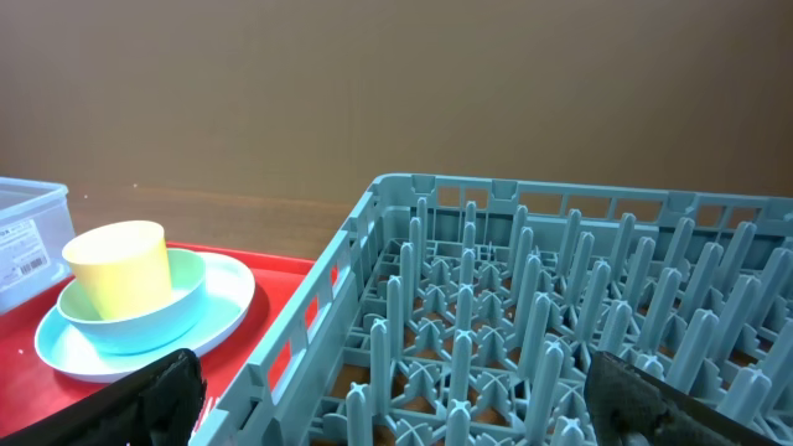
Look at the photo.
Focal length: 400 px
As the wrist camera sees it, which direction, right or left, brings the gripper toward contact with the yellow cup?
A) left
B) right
A
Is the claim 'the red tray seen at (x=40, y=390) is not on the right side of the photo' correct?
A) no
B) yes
B
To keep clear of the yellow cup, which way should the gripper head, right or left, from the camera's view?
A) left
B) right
B
